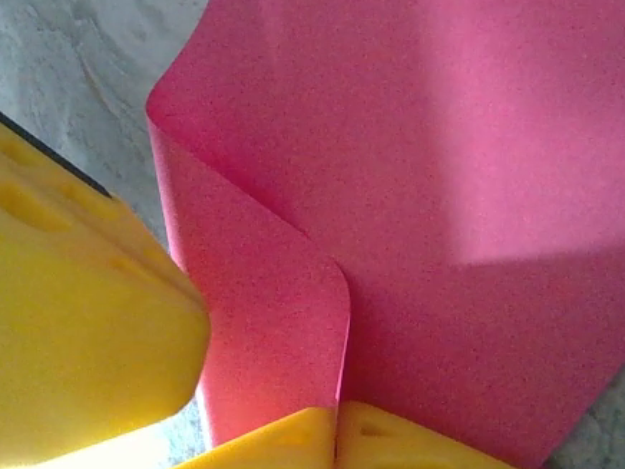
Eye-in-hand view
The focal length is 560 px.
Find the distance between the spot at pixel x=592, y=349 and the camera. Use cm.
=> About 6.8 cm.
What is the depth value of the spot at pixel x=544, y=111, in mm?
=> About 70 mm.
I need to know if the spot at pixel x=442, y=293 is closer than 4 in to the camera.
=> Yes.
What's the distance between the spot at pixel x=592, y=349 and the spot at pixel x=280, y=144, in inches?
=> About 2.4 in.
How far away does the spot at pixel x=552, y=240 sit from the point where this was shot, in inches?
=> About 2.8 in.
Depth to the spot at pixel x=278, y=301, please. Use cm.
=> About 10.1 cm.
